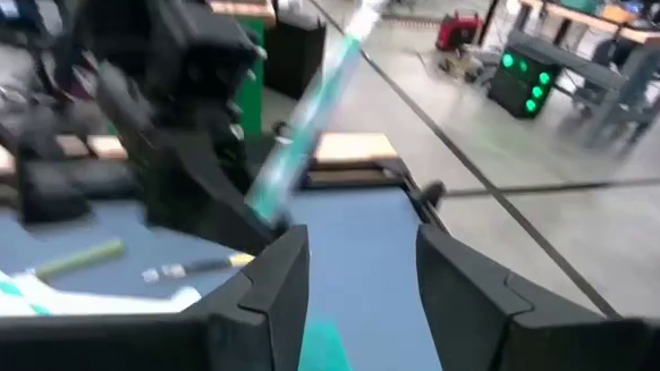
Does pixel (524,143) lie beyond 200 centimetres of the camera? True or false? true
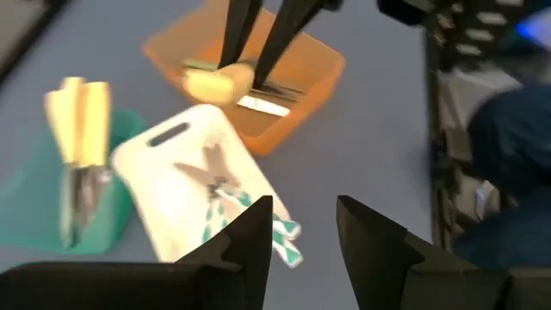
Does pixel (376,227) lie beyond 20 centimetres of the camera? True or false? false
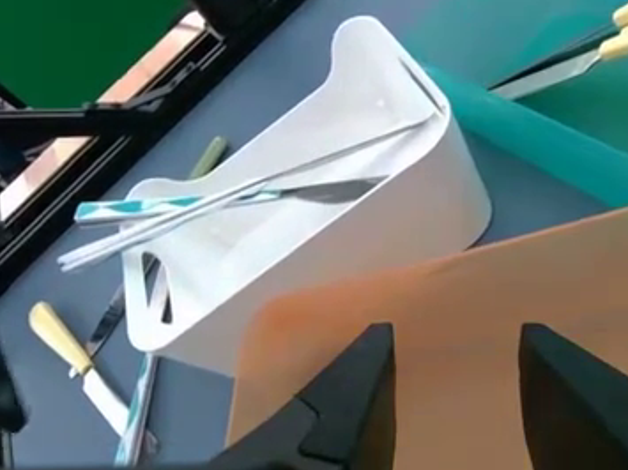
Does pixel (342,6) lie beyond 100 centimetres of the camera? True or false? false
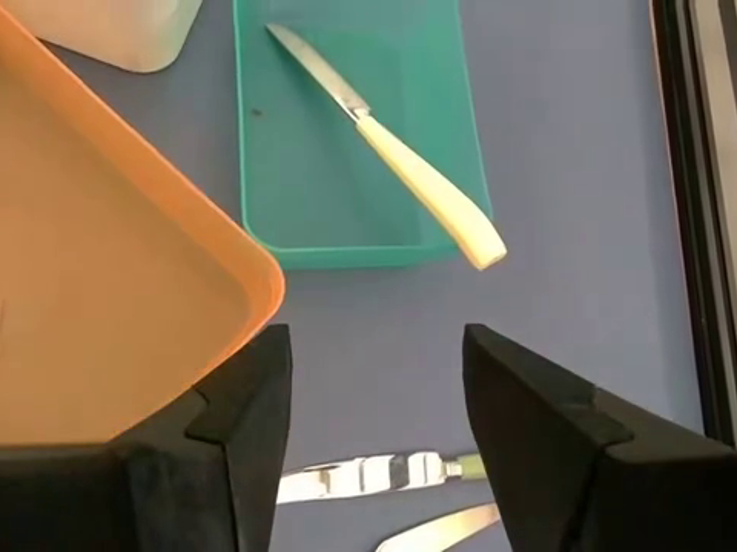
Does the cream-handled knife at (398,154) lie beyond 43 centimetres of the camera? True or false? false
